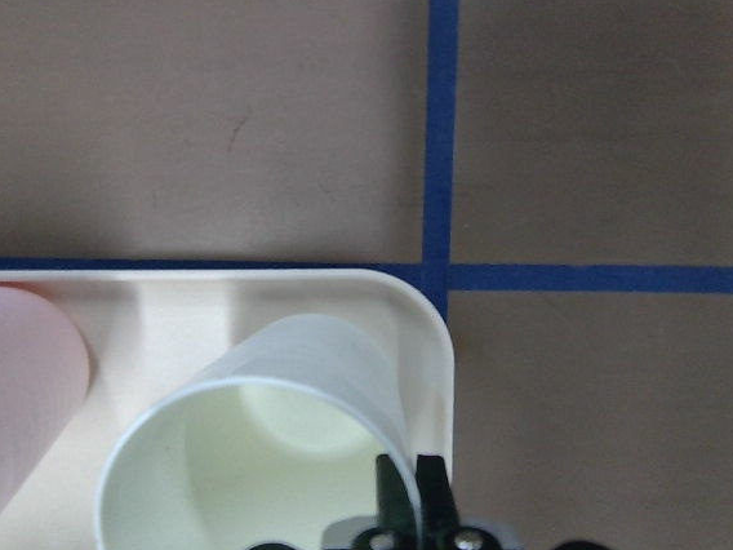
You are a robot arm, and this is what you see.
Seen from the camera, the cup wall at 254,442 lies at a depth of 205 mm.
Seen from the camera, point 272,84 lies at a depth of 204 mm.
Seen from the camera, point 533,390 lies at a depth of 225 mm.
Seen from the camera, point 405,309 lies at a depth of 213 mm.
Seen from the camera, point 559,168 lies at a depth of 210 mm.
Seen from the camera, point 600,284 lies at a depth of 218 mm.
